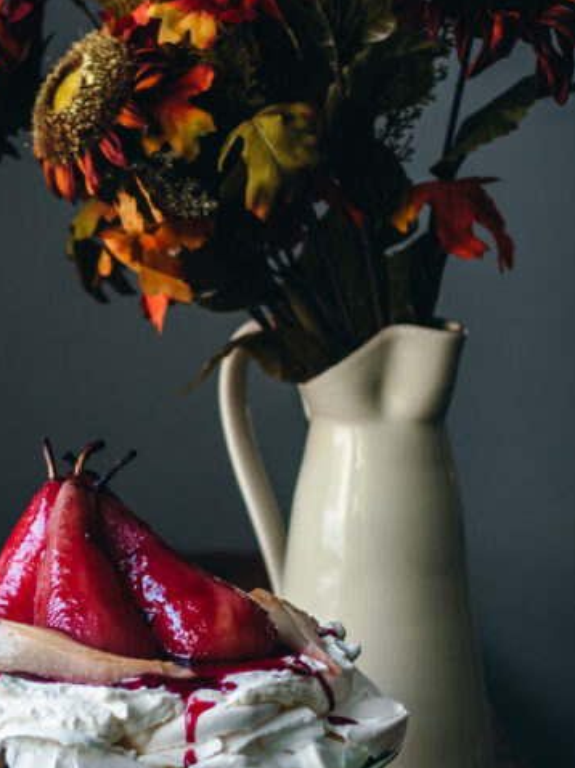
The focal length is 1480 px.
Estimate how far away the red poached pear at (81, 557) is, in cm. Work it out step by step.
Opposite edges: (69, 473), (146, 660)
Physical span ≈ 10.6 cm
Span in pixels = √((146 - 69)² + (660 - 473)²) = 202 px
Depth = focal length × physical span / span in pixels = 1480 × 10.6 / 202 = 77.7 cm
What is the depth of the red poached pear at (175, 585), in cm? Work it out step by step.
Opposite edges: (97, 504), (281, 649)
Physical span ≈ 12.5 cm
Span in pixels = √((281 - 97)² + (649 - 504)²) = 234 px
Depth = focal length × physical span / span in pixels = 1480 × 12.5 / 234 = 79.1 cm
